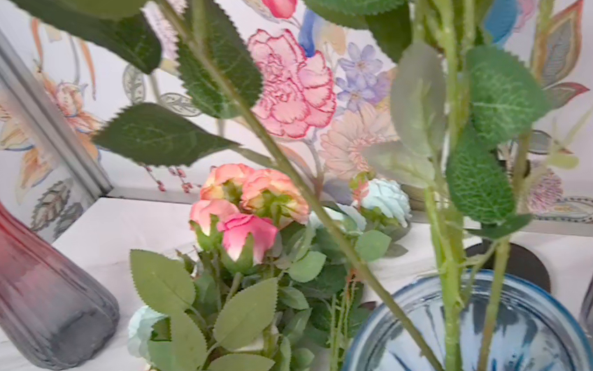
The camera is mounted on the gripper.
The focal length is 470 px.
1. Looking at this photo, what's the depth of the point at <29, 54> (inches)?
It's roughly 32 inches from the lens.
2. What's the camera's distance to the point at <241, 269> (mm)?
Roughly 464 millimeters.
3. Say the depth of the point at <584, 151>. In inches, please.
I'd estimate 18 inches.
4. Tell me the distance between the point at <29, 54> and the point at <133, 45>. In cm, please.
~72 centimeters
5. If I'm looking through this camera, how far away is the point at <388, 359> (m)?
0.20 meters or so.
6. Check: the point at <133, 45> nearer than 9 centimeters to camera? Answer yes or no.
No.
